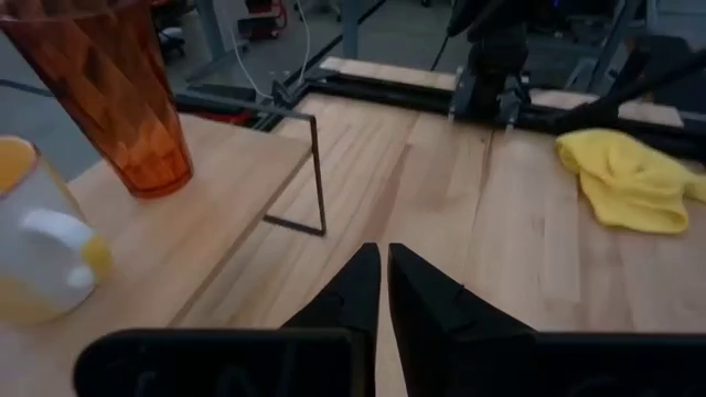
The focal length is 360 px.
Operator: Are the jaws located left of the handle in this frame? Answer yes or no.
Robot: no
Operator: Going sideways, which direction moves the gripper away from the mug: right or left?
Robot: right
Operator: Is 5 in forward too short, in the sense that the gripper's fingertips would stop short of the handle? Answer yes or no.
Robot: no
